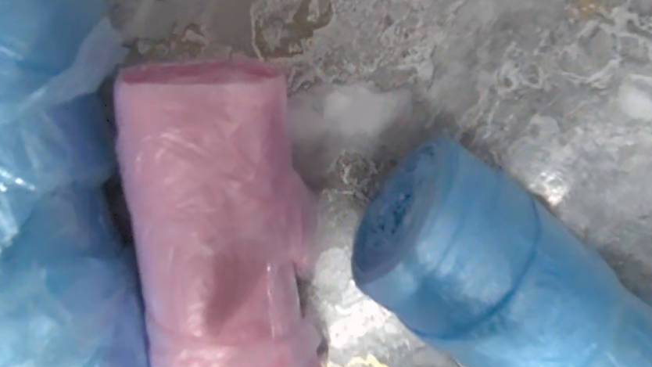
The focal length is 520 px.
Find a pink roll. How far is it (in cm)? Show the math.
Position in the image: (218, 198)
Edges: (146, 307), (296, 284)
Size in pixels = √((296 - 146)² + (307 - 284)²) = 152 px
Real size ≈ 3.3 cm
Depth = focal length × real size / size in pixels = 520 × 3.3 / 152 = 11.3 cm
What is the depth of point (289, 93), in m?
0.132
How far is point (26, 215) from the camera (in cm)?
11.4
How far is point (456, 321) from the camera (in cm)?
10.7
